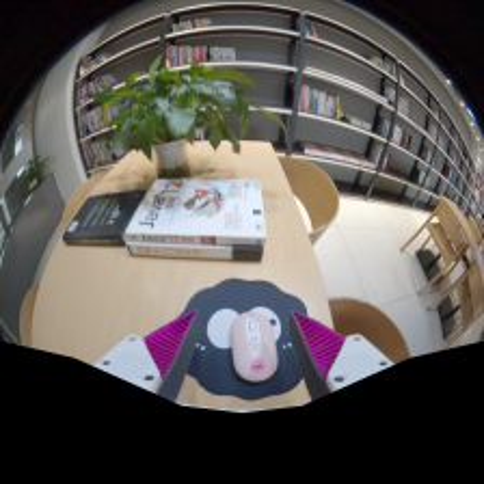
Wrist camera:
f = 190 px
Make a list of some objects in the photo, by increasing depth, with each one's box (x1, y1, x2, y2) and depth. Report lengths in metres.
- pink computer mouse: [231, 311, 279, 382], 0.198 m
- wooden table: [32, 143, 333, 408], 0.260 m
- black mouse pad: [182, 279, 307, 400], 0.282 m
- white book: [127, 242, 264, 261], 0.328 m
- wooden chair: [328, 298, 411, 363], 0.335 m
- white book: [123, 179, 266, 244], 0.354 m
- black book: [63, 190, 145, 246], 0.367 m
- wooden chair: [279, 158, 339, 244], 0.664 m

